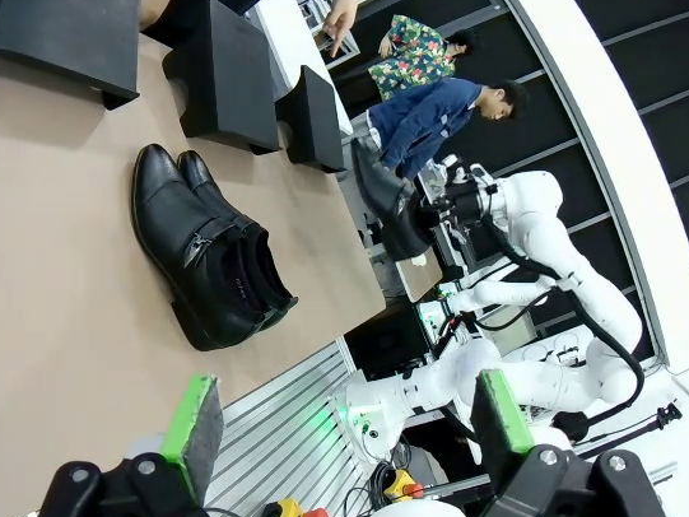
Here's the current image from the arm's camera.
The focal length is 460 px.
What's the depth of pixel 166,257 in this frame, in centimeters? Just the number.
50.1

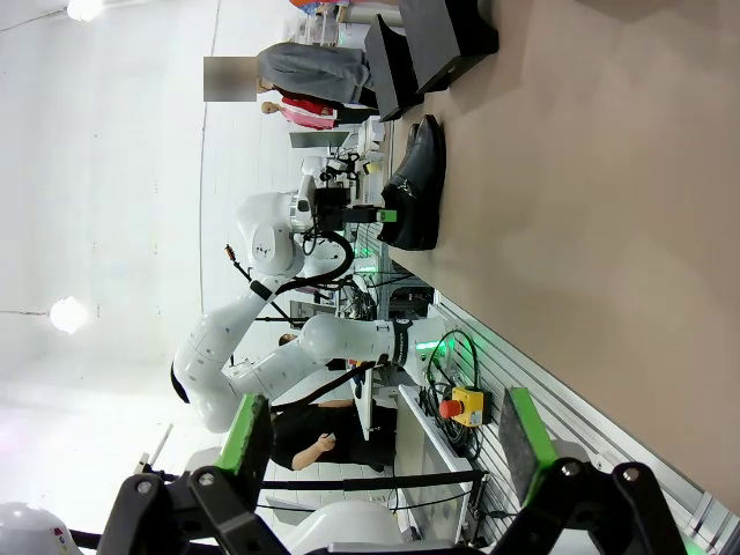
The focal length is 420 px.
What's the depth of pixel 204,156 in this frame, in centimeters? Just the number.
414.7

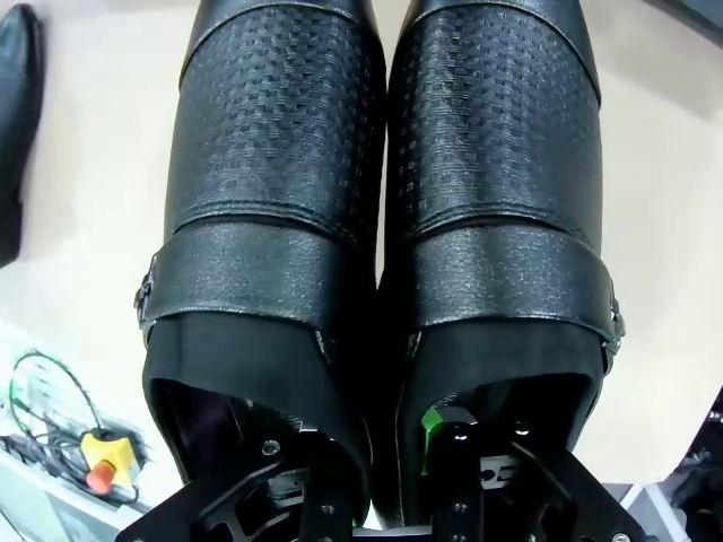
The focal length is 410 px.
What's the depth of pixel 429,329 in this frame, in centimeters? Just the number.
9.5

